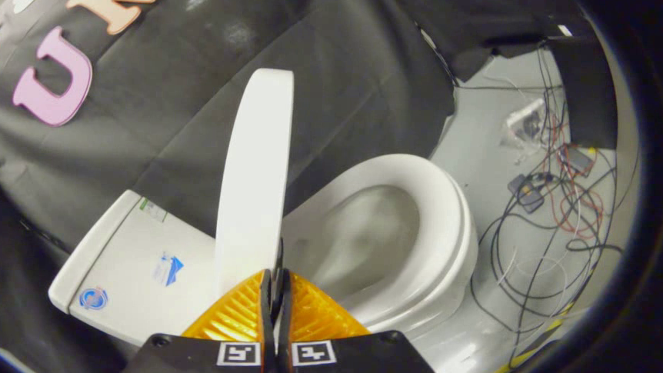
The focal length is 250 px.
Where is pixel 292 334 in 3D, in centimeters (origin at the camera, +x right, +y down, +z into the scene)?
(-1.1, 6.5, 8.0)

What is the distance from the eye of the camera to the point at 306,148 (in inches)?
28.15

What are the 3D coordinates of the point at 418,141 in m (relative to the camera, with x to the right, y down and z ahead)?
(0.328, -0.181, 0.882)

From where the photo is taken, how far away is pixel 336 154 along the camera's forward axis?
0.760m

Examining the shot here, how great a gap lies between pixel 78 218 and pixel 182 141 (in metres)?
0.454

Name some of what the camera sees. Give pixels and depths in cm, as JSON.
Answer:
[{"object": "toilet lid", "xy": [255, 173], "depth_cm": 13.0}, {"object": "black cloth wall", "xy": [365, 34], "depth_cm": 69.7}]

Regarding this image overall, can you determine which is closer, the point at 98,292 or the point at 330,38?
the point at 98,292

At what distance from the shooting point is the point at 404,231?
343 mm

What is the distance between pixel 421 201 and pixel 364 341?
10.29 inches

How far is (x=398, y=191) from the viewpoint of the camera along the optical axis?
1.175 ft

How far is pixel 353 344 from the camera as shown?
70mm

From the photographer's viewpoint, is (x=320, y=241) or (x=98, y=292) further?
(x=320, y=241)

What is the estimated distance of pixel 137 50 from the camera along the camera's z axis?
429 millimetres

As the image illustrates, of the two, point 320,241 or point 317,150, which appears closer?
point 320,241

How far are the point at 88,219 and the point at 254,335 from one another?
0.789m

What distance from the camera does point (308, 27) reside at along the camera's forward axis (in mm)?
625

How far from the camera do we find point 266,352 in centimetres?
6.7

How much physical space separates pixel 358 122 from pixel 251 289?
721mm
